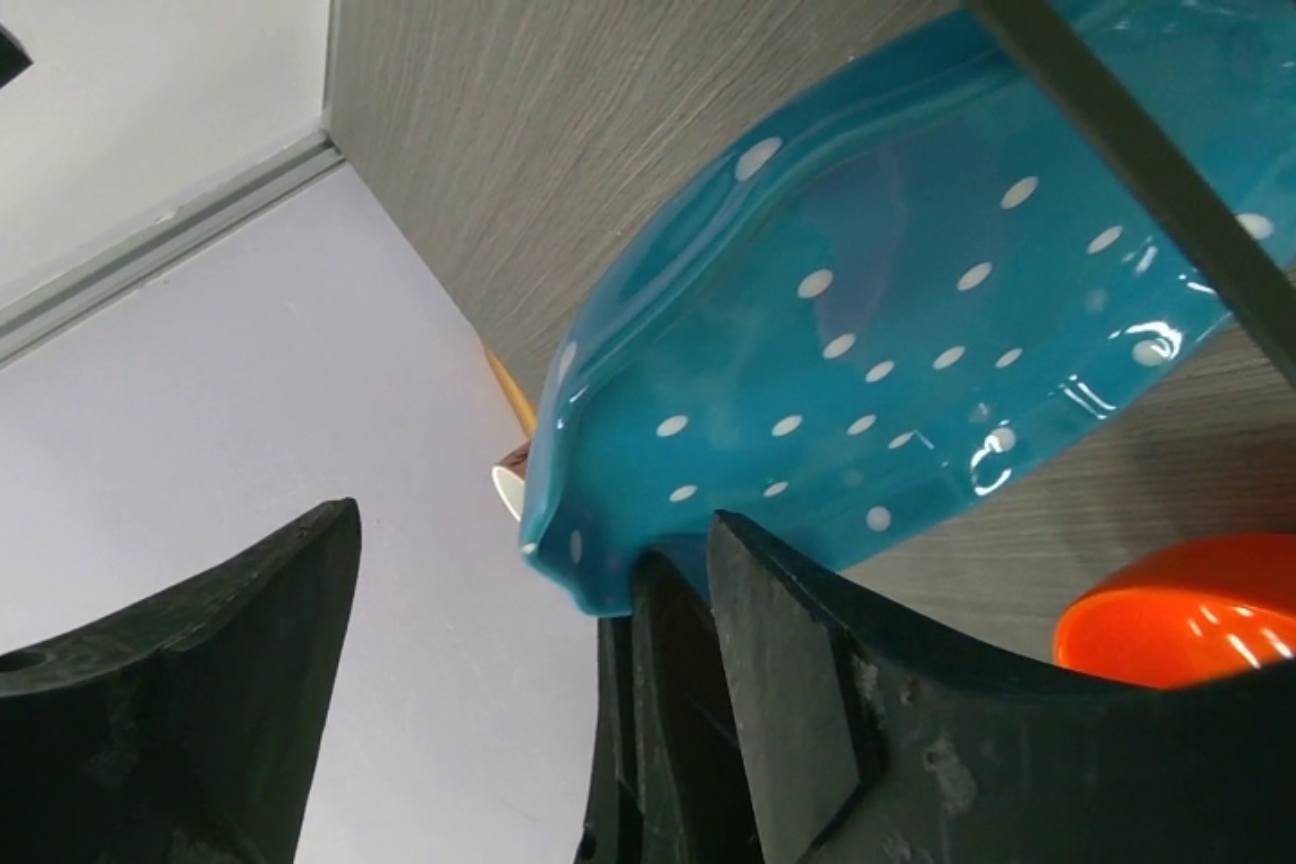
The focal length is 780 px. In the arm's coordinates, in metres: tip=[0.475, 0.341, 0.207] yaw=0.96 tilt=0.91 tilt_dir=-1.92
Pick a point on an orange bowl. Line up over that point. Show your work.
Orange bowl: pixel (1152, 634)
Going straight down, the gripper lands at: (745, 361)
Offset right in the picture: about 0.119 m
Offset up in the picture: about -0.101 m
Picture right, in the arm's axes = (cos(yaw), sin(yaw)) = (cos(0.96), sin(0.96)) = (0.574, 0.819)
Picture up, in the arm's axes = (-sin(yaw), cos(yaw)) = (-0.819, 0.574)
Move = offset right * picture right + offset up * picture up = 0.119 * (0.574, 0.819) + (-0.101) * (-0.819, 0.574) = (0.151, 0.039) m
Goal = tip + move = (0.475, 0.341) + (0.151, 0.039) = (0.626, 0.380) m
Length of the move = sqrt(0.151^2 + 0.039^2) = 0.156 m
Already lined up (within 0.02 m)? 0.156 >= 0.02, so no
